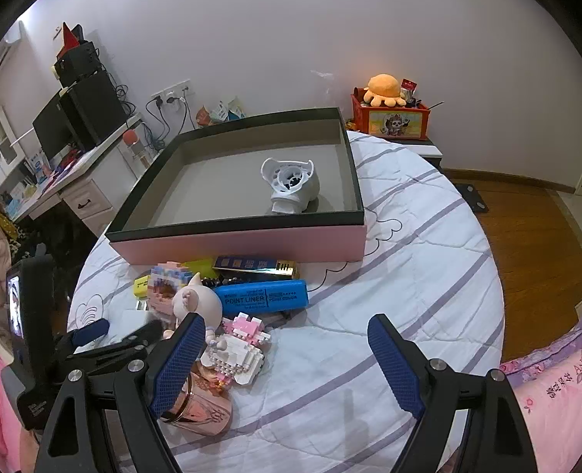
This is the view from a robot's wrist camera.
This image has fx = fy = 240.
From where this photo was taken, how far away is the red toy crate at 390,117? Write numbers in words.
thirty-four inches
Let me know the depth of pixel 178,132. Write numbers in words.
forty-six inches
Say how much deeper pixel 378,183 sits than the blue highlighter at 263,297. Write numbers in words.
four inches
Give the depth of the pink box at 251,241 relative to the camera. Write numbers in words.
eight inches
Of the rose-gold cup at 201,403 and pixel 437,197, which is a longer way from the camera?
pixel 437,197
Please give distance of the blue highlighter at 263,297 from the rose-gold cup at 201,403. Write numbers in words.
four inches
